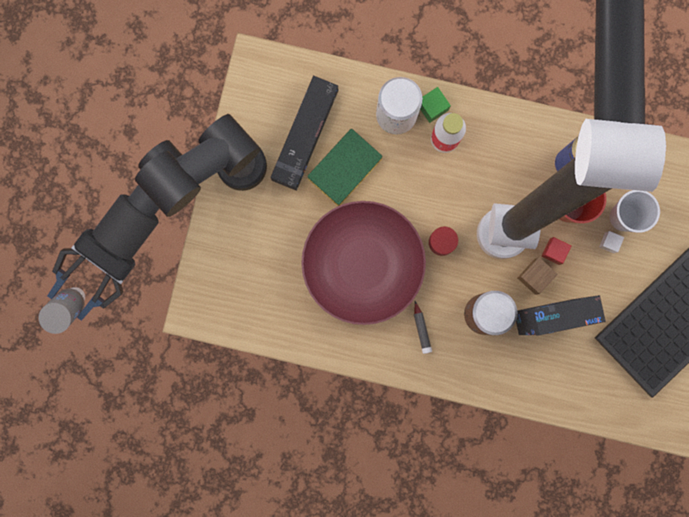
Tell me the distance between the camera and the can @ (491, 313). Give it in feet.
approximately 5.0 feet

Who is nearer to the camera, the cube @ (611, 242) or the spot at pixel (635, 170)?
the spot at pixel (635, 170)

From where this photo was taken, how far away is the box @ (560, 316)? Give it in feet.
approximately 4.8 feet

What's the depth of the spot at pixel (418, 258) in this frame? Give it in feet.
approximately 5.3 feet

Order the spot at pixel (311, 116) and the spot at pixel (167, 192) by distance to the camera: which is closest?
the spot at pixel (167, 192)

